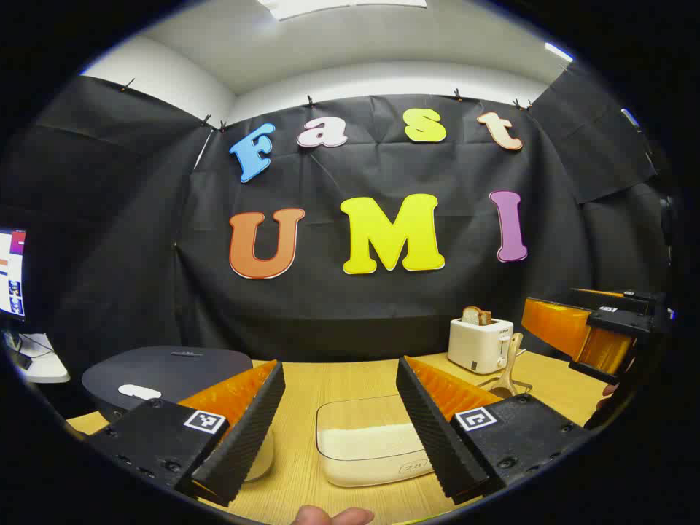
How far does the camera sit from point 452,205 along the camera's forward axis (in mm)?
723

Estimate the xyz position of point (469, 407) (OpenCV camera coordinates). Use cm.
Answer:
(5.5, 7.4, 7.5)

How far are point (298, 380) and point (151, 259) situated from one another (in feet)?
2.521

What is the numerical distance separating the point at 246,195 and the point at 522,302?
119.6 cm

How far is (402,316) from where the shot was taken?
2.364ft

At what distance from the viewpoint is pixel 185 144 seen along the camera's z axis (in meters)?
0.805

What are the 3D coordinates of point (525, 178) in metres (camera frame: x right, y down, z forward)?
(0.696, -0.379, 0.665)

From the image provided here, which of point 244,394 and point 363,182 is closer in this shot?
point 244,394

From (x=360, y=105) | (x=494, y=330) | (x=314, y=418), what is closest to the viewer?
(x=314, y=418)

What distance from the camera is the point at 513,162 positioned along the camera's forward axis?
67.5cm

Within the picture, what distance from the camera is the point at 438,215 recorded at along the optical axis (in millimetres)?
729

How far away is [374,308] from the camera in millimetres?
731

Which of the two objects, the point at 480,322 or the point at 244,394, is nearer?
the point at 244,394

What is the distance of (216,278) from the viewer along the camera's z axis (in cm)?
78.1

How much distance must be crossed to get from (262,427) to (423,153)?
936mm

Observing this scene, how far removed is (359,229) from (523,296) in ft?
2.174

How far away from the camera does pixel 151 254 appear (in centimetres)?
68.0
